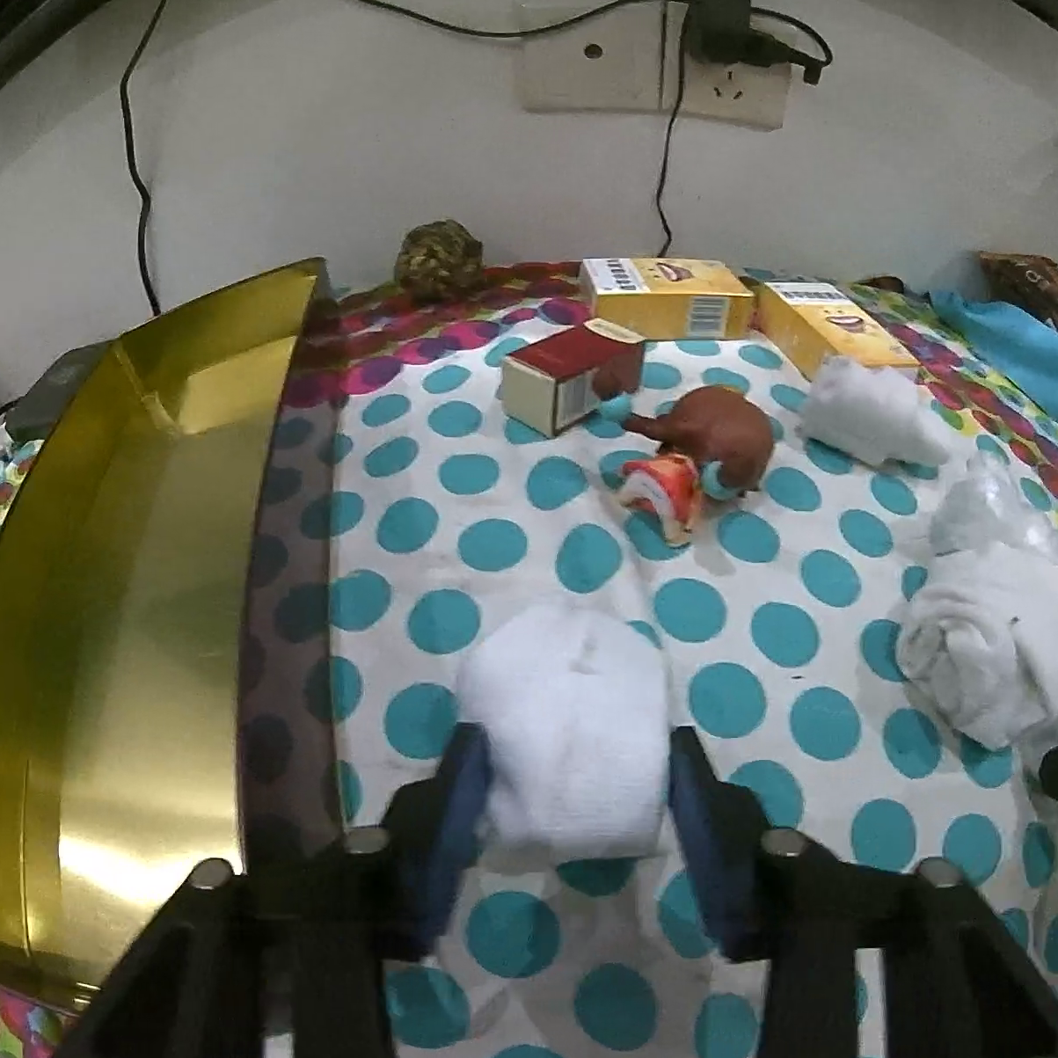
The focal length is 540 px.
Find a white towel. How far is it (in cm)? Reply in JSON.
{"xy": [565, 690], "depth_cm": 11.1}
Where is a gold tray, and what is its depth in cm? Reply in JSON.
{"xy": [165, 484], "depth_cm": 20.5}
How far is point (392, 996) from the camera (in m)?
0.107
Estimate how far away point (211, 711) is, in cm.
14.6
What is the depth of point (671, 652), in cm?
16.4
